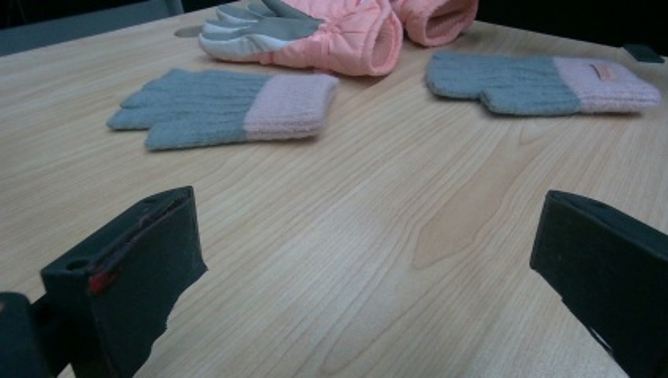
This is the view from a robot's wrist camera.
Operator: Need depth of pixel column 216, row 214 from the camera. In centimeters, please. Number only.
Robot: 17.7
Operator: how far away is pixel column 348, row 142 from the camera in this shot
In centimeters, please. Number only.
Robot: 22.7
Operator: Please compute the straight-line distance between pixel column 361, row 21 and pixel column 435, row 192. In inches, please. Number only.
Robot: 6.7
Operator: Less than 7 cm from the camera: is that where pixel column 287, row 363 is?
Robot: No.
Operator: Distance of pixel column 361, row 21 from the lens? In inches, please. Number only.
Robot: 11.0
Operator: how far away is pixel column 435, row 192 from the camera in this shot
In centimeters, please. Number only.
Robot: 18.7
